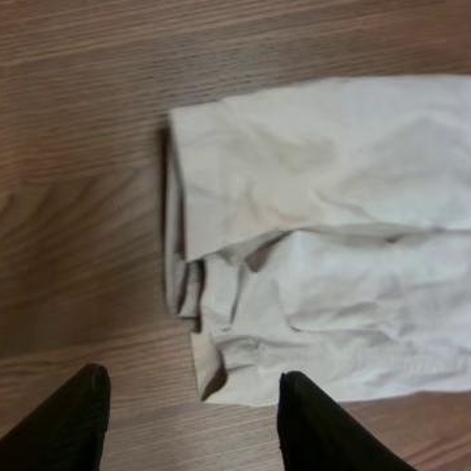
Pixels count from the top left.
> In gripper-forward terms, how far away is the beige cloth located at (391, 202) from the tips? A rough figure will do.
about 9 inches
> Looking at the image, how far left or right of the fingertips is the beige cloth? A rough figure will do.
right 6 inches
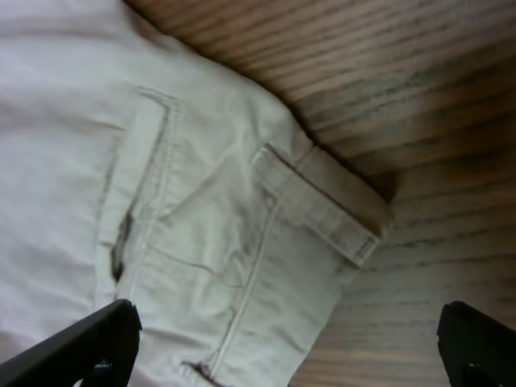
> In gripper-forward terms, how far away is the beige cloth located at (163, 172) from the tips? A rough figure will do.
about 3 inches
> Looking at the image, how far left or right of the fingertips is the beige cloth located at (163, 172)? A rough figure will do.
left 2 inches
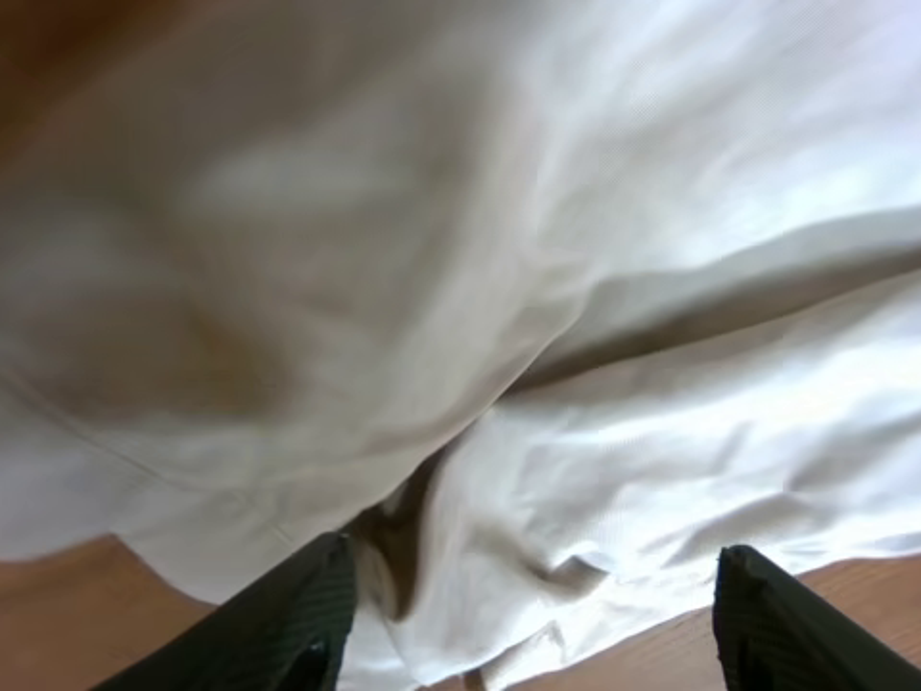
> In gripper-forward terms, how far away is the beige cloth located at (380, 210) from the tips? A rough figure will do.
about 3 inches
